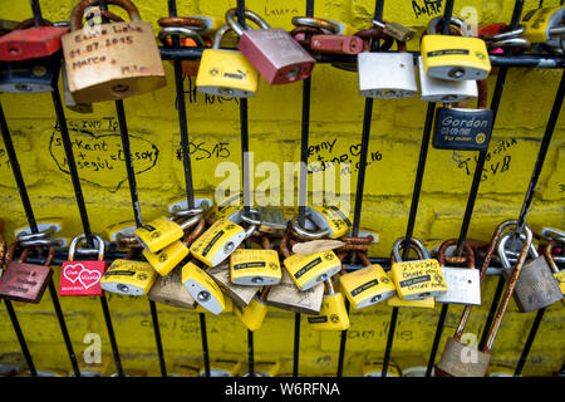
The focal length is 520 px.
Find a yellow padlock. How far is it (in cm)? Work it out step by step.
Position in the image: (226, 70)
Opposite edges: (206, 49), (250, 97)
Size in pixels = sqrt((250 - 206)^2 + (97 - 49)^2) = 65 px
Real size ≈ 4.8 cm
Depth = focal length * real size / size in pixels = 520 * 4.8 / 65 = 38.4 cm
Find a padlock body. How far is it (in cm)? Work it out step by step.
Position in the image: (112, 62)
Opposite edges: (65, 64), (160, 57)
Size in pixels = sqrt((160 - 65)^2 + (64 - 57)^2) = 95 px
Real size ≈ 6.7 cm
Depth = focal length * real size / size in pixels = 520 * 6.7 / 95 = 36.7 cm
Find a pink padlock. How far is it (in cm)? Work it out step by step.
Position in the image: (271, 50)
Opposite edges: (226, 14), (306, 77)
Size in pixels = sqrt((306 - 226)^2 + (77 - 14)^2) = 102 px
Real size ≈ 7.4 cm
Depth = focal length * real size / size in pixels = 520 * 7.4 / 102 = 37.7 cm
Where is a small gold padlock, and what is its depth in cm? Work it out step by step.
Position in the image: (417, 274)
Opposite edges: (393, 245), (437, 294)
Size in pixels = sqrt((437 - 393)^2 + (294 - 245)^2) = 66 px
Real size ≈ 5.9 cm
Depth = focal length * real size / size in pixels = 520 * 5.9 / 66 = 46.5 cm
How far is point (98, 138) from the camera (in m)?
0.568
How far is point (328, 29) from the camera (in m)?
0.403
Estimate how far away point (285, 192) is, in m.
0.613
